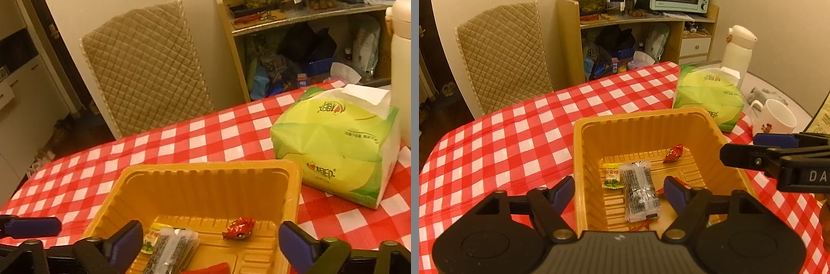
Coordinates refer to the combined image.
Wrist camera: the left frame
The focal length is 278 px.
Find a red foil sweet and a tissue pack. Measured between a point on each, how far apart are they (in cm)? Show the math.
Red foil sweet: at (239, 228), depth ≈ 28.1 cm
Tissue pack: at (338, 143), depth ≈ 25.3 cm
Difference in the image plane ≈ 12.9 cm
Depth difference = 28.1 − 25.3 = 2.8 cm
Distance = √(difference in the image plane² + depth difference²) = √(12.9² + 2.8²) = 13.2 cm
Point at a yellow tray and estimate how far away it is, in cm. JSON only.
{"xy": [208, 179], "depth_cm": 30.3}
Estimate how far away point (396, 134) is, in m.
0.259
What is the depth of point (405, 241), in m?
0.219
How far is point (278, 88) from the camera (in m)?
0.957
